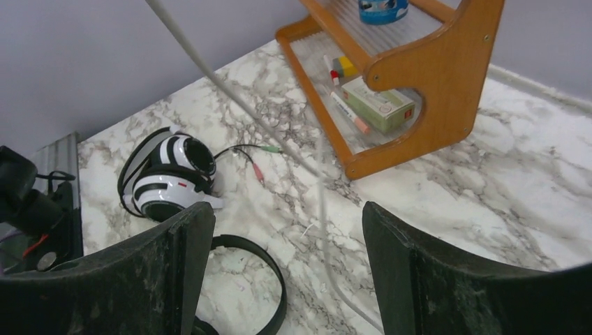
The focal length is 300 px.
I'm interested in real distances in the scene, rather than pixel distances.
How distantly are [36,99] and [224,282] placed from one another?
62.1 cm

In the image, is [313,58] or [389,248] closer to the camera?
[389,248]

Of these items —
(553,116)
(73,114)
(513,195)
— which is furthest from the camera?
(73,114)

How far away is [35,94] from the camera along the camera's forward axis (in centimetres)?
64.5

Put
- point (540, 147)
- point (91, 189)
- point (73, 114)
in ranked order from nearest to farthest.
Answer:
point (540, 147) → point (91, 189) → point (73, 114)

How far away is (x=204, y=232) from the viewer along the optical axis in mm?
134

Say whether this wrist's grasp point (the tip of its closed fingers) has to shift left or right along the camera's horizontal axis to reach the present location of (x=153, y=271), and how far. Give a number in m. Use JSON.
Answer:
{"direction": "left", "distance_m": 0.037}

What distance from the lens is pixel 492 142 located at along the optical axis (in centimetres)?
42.1

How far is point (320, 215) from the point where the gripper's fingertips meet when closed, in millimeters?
268

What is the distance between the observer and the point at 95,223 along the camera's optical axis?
506 mm

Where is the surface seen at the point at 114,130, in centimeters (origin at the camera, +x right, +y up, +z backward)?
(-42.4, 9.0, -69.4)

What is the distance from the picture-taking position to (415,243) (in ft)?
0.294

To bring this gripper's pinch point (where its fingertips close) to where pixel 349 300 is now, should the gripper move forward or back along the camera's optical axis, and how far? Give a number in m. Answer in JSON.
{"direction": "forward", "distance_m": 0.182}

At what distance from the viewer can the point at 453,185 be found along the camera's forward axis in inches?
15.42

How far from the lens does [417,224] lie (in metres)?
0.369

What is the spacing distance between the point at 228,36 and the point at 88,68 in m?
0.333

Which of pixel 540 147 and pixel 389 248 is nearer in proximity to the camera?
pixel 389 248

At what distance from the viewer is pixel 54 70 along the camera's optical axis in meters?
0.638

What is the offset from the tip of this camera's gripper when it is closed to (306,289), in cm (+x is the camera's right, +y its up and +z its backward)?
(1.6, -12.1, -20.0)

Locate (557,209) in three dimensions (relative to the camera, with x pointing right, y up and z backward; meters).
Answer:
(0.296, -0.045, -0.341)

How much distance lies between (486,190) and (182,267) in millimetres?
387

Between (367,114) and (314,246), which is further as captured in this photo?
(367,114)

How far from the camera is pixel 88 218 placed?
1.704 feet

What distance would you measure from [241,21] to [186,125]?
1.108 ft

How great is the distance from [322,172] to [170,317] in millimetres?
373

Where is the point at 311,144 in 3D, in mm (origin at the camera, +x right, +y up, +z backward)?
(23, 40, -504)

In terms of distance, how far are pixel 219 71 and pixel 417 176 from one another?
1.829 ft
